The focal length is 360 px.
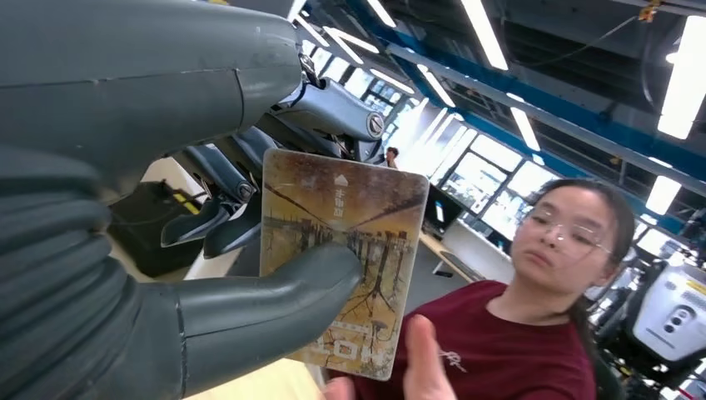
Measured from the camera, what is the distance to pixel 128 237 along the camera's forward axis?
466 mm

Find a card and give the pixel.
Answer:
[383, 257]
